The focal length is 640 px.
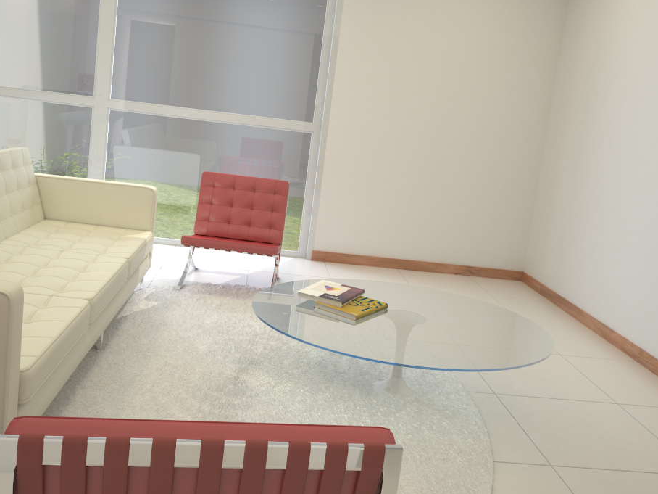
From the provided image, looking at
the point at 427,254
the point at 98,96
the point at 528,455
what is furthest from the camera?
the point at 427,254

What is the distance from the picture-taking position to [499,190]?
6089 millimetres

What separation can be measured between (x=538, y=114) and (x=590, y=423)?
344 cm

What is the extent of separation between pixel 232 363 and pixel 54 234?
4.78 feet

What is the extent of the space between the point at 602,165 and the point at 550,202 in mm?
880

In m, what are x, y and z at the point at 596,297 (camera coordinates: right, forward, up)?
(2.03, 4.94, -0.38)

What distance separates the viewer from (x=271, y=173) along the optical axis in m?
5.92

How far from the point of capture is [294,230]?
6055 mm

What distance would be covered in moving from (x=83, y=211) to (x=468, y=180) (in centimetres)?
346

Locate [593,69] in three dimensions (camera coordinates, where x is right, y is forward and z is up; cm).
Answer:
(218, 523, 146)

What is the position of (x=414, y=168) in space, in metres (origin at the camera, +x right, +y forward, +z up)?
(0.80, 5.96, 0.73)

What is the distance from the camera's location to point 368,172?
19.5ft

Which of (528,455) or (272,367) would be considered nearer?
(528,455)

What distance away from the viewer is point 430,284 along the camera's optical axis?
5718mm

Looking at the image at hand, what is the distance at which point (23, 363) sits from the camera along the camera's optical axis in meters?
2.17

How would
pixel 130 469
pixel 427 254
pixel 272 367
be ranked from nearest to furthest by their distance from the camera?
pixel 130 469 < pixel 272 367 < pixel 427 254

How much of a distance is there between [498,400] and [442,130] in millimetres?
3089

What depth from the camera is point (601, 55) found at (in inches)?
201

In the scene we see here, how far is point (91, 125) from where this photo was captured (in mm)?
5671

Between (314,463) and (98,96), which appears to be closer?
(314,463)

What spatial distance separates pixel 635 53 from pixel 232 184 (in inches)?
125

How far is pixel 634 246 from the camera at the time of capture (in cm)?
450

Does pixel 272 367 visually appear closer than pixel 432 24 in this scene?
Yes
